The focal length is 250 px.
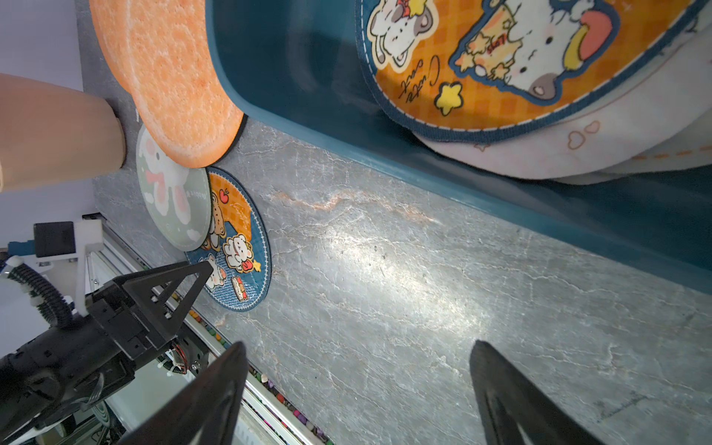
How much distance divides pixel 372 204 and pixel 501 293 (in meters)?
0.114

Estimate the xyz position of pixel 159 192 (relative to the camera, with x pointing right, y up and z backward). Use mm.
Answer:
(-281, 35, -356)

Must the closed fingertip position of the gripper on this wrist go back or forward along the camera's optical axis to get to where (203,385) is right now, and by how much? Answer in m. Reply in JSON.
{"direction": "back", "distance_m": 0.020}

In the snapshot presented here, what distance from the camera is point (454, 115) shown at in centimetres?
14.5

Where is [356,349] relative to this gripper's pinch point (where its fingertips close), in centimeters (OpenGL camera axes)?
(0.0, -7.4, -15.9)

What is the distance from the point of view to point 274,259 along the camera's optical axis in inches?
10.91

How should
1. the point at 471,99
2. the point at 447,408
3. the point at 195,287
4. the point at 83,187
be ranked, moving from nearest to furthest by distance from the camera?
the point at 471,99 → the point at 447,408 → the point at 195,287 → the point at 83,187

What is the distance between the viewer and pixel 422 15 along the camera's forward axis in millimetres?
145

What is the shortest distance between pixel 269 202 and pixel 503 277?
22.1cm

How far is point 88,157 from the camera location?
1.142 feet

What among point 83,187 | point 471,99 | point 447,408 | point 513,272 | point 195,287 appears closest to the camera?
point 471,99

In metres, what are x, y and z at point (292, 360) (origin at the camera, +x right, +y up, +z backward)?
(-0.077, -0.161, -0.304)

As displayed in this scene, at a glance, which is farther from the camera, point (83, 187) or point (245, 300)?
point (83, 187)

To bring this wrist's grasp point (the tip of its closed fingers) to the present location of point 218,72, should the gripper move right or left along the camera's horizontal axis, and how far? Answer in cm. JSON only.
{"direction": "left", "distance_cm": 8.7}

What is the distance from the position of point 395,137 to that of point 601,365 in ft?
0.637

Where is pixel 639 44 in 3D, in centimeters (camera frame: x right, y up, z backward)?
(12.3, 7.0, -10.8)

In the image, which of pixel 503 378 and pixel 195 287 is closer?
pixel 503 378

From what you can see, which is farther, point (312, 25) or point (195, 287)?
point (195, 287)

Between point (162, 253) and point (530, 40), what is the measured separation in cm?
50.1

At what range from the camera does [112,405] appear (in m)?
0.695

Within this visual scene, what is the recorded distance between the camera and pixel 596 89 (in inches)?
4.62

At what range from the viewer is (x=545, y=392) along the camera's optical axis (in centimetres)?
18.2

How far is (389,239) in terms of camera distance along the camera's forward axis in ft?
0.691

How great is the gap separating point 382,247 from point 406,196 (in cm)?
4.7

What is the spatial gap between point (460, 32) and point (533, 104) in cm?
5.3

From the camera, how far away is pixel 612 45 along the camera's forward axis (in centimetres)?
11.1

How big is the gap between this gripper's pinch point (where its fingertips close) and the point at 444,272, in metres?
0.123
